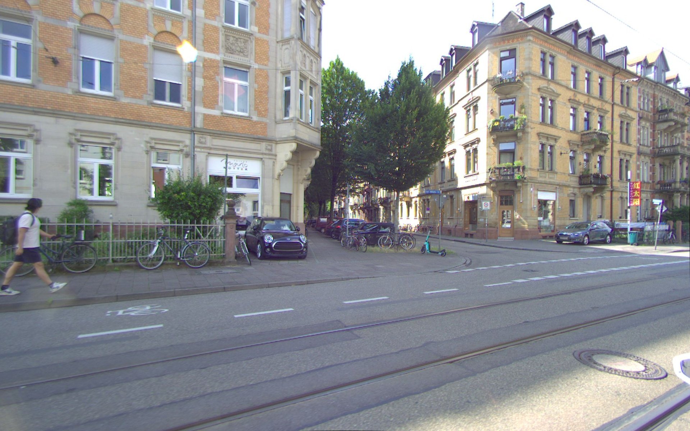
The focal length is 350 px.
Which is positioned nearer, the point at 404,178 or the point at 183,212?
the point at 183,212

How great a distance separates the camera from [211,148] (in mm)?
15743

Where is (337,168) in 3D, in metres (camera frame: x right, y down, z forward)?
(-1.03, -5.11, 38.39)

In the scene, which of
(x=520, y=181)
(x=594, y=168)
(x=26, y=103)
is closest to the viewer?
(x=26, y=103)

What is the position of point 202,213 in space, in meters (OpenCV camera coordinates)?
(-5.08, -0.16, 12.35)

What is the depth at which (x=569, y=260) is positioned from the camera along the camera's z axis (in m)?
13.0

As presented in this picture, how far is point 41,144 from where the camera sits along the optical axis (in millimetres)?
12886

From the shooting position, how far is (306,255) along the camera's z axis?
42.8 ft

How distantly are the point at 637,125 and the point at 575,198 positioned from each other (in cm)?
1472

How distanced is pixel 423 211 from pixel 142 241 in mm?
35707

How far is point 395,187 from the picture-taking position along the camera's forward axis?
681 inches

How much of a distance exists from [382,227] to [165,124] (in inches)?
422

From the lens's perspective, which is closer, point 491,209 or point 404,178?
point 404,178

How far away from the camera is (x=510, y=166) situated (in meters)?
28.3

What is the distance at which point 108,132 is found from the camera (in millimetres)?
13869

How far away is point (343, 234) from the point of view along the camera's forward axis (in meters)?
18.7

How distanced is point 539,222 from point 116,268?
97.5 ft

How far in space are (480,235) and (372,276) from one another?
2189cm

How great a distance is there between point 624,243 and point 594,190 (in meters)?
12.2

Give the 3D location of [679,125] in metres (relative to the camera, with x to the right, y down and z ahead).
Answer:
(36.81, -9.87, 39.30)

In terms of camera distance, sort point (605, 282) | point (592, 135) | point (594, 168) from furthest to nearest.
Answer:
point (594, 168) → point (592, 135) → point (605, 282)

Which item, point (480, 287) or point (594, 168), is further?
point (594, 168)

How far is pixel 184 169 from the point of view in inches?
601
